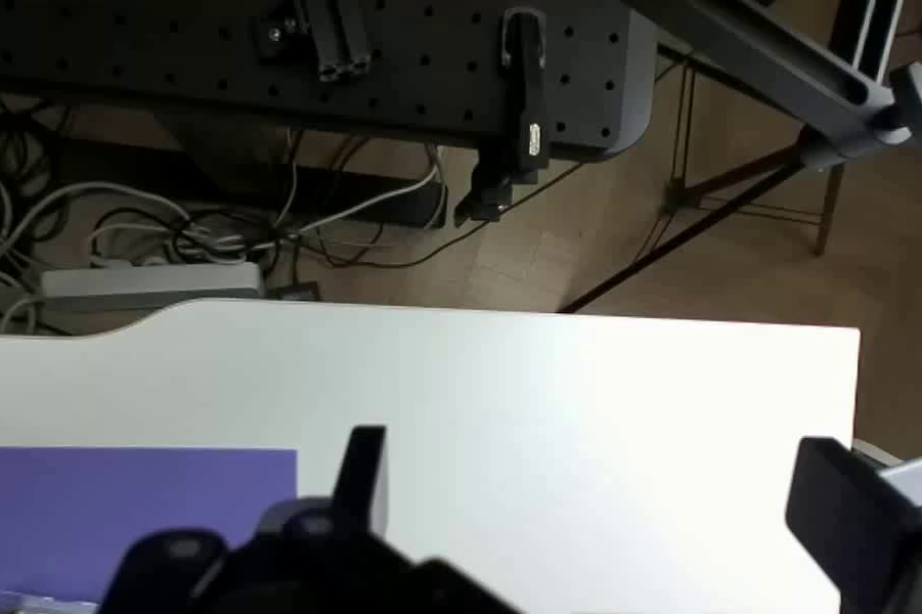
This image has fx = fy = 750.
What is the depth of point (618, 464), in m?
0.542
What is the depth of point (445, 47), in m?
0.466
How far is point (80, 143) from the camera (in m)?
1.182
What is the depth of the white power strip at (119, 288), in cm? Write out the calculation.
Actual span ≈ 30.1 cm
Opposite edges: (41, 292), (262, 282)
Span in pixels = √((262 - 41)² + (292 - 282)²) = 221 px
Depth = focal length · actual span / span in pixels = 750 · 30.1 / 221 = 102.1 cm
